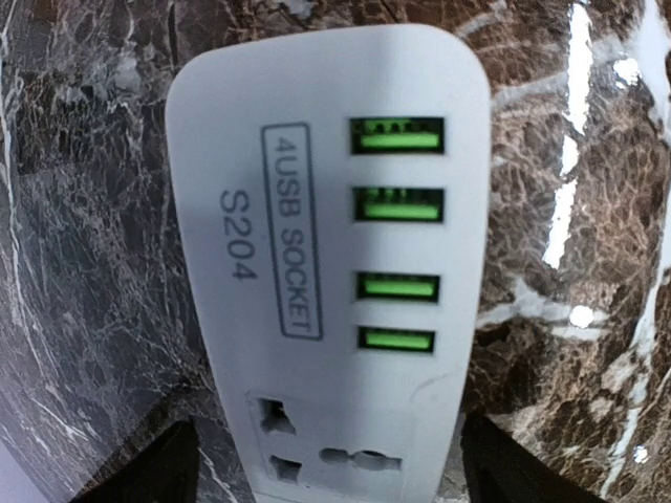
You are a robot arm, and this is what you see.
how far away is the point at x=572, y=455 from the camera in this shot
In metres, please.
0.089 m.
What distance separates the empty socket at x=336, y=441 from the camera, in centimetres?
6.7 cm.
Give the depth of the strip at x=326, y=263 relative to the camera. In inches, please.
2.1 in.
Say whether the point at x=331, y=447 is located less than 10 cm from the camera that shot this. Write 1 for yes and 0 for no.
1
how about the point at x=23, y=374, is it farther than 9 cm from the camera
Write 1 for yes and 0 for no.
1
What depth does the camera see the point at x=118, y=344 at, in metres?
0.124 m.
